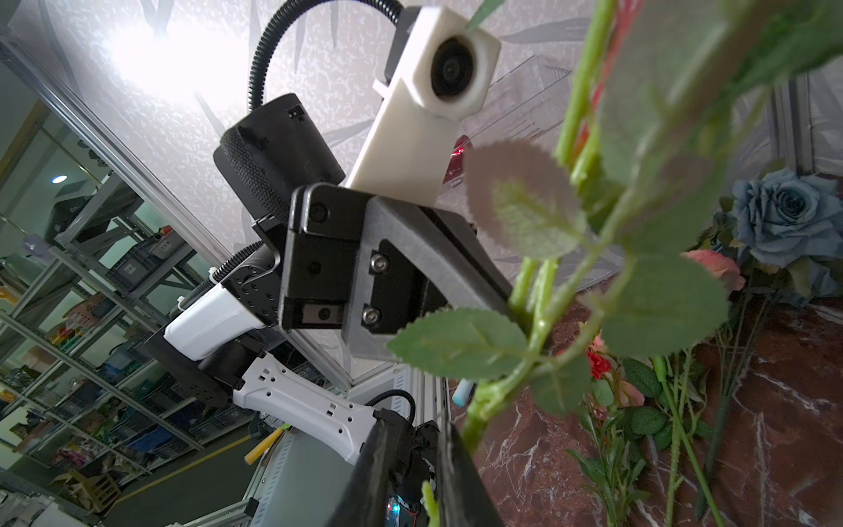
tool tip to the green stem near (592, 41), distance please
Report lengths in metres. About 0.102 m.
